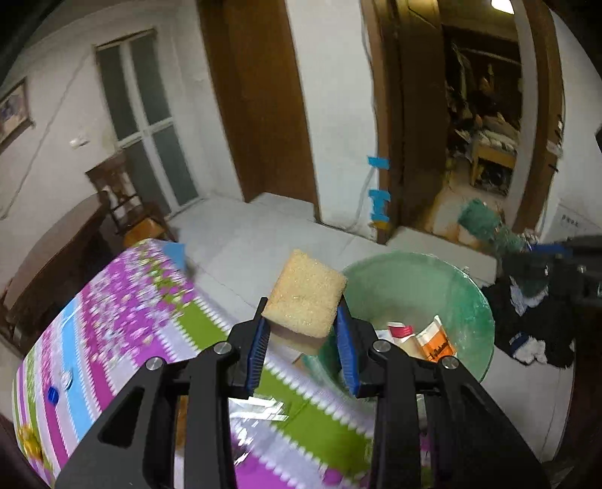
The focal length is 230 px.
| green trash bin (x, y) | <470, 301> |
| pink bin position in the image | Not in this picture. |
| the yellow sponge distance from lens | 10.9 cm. |
